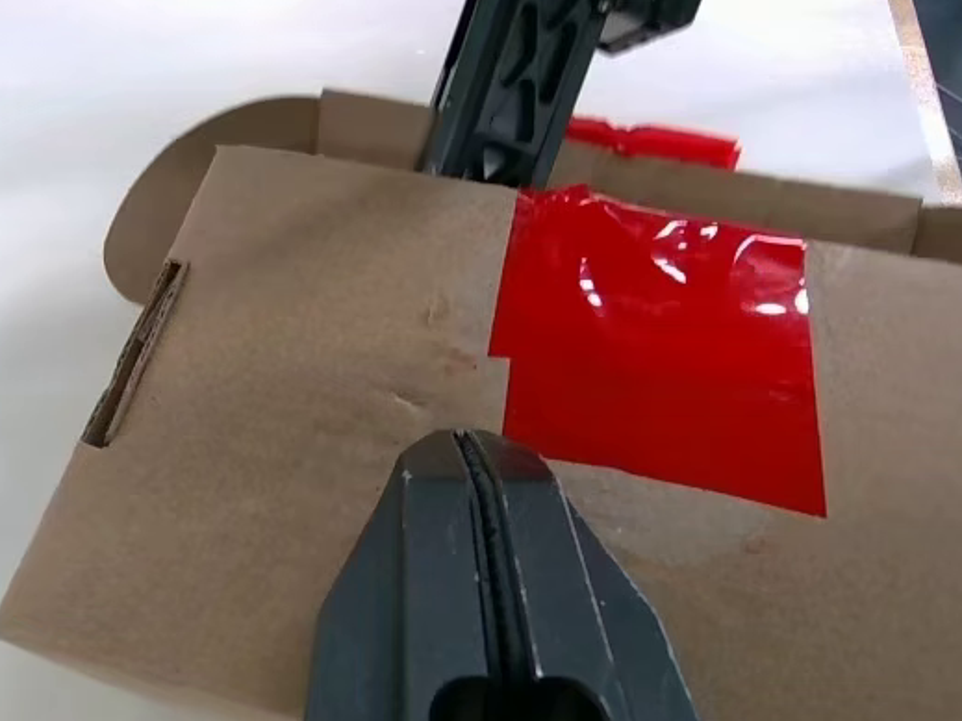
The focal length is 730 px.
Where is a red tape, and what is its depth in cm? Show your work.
Pixel: (649, 330)
Opposite edges: (497, 307), (812, 375)
Size in the image = √((812 - 497)² + (375 - 307)²) = 322 px
Real size ≈ 4.9 cm
Depth = focal length · real size / size in the image = 730 · 4.9 / 322 = 11.1 cm
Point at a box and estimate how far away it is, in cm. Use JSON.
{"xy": [312, 330], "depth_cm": 11.4}
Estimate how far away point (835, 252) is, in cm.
12.2
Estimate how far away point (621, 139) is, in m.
0.158
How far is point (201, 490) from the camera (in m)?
0.100
